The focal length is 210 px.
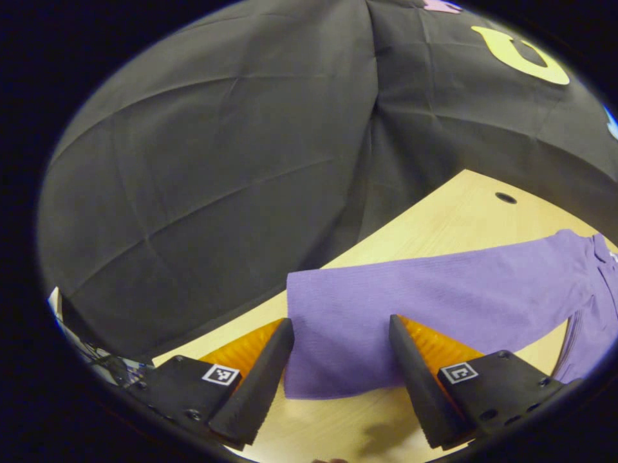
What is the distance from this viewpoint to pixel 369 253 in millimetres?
246

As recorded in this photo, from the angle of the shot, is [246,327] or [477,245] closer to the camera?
[246,327]

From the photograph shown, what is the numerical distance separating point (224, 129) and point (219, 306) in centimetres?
67.6

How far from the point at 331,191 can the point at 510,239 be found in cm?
66.7

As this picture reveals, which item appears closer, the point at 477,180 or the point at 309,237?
the point at 477,180

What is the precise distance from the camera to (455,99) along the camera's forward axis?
1.403 ft

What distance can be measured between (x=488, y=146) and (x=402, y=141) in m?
0.368

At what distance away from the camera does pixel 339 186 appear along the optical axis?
2.691 feet

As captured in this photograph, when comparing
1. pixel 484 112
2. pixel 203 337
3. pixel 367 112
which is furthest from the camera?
pixel 367 112

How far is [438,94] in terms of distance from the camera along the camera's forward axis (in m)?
0.466

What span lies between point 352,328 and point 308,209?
2.138ft

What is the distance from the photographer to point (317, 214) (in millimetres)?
816

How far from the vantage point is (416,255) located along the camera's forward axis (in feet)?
0.749

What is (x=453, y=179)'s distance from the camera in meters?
0.451

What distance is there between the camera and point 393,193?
0.883m

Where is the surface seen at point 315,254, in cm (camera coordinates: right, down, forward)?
(2.9, 11.5, 91.0)

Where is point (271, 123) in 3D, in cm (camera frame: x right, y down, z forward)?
(-12.5, -36.8, 54.1)
